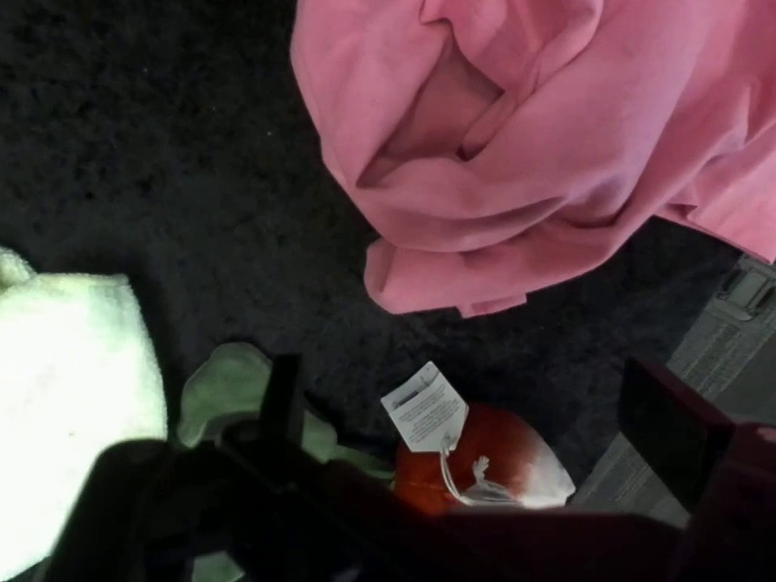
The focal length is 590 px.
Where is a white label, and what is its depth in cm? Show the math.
Location: (427, 408)
Endpoints: (400, 435), (456, 392)
Span in pixels = sqrt((456 - 400)^2 + (435 - 392)^2) = 71 px
Physical span: about 3.3 cm
Distance = focal length * physical span / span in pixels = 590 * 3.3 / 71 = 27.4 cm
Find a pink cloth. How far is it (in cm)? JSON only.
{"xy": [544, 178], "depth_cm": 19.1}
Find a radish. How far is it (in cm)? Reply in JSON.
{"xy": [512, 438], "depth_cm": 26.4}
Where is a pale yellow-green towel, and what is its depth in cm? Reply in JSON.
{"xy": [11, 396], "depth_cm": 23.5}
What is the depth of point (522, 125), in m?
0.20
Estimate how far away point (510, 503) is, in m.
0.24
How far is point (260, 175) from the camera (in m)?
0.26
